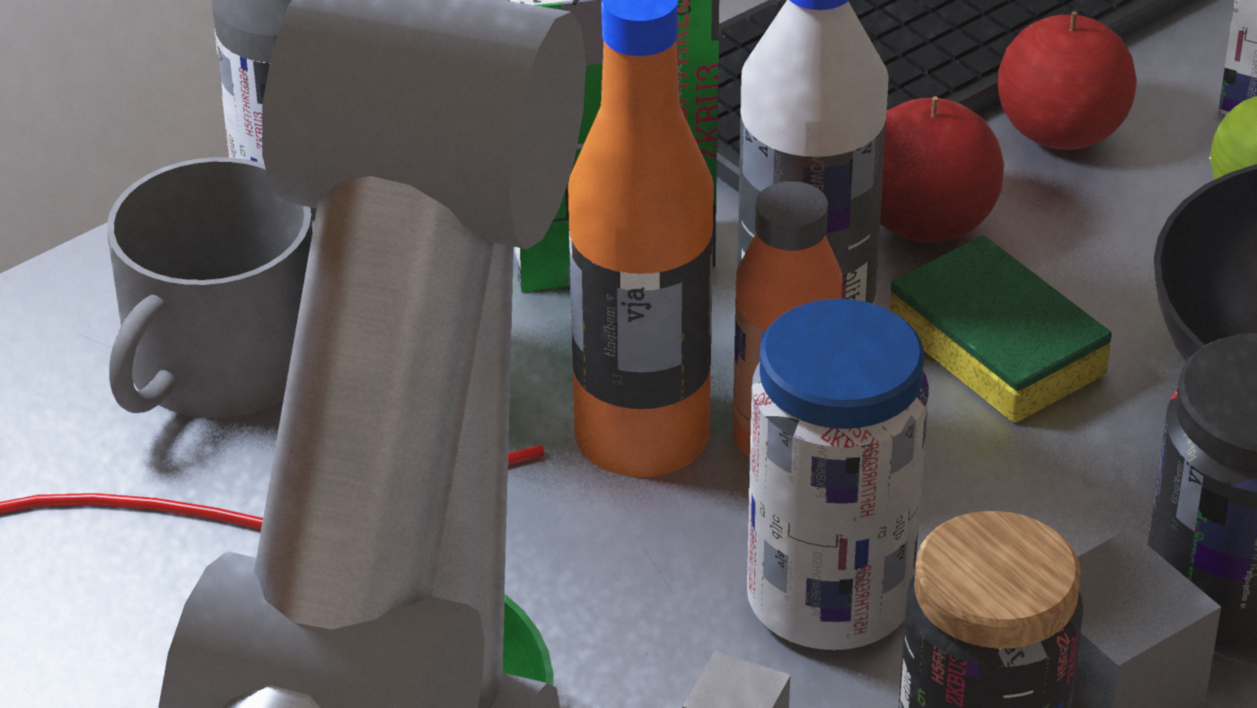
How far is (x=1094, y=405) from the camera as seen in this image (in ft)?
4.603

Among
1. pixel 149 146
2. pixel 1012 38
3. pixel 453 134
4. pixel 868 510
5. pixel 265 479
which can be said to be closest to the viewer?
pixel 453 134

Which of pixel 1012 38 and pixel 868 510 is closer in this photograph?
pixel 868 510

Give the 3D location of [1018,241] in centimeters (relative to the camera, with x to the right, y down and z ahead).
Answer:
(18.5, -5.3, 149.1)

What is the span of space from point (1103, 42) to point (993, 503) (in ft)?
0.896

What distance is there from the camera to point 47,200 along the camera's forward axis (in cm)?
168.1

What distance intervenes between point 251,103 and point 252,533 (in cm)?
22.6

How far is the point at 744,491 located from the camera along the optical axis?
1363mm

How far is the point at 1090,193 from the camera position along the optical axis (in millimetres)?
1518

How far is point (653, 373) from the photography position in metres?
1.331

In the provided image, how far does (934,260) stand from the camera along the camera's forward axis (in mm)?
1440

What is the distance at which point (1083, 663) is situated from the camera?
4.040ft

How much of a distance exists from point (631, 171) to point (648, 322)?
0.074 meters

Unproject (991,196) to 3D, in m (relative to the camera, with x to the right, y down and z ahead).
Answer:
(0.169, -0.073, 1.464)

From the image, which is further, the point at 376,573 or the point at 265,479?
the point at 265,479

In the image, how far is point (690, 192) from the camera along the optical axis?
4.208ft

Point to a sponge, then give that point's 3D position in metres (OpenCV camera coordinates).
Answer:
(1001, 328), at (0.166, -0.011, 1.404)

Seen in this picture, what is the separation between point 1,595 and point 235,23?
0.954 feet
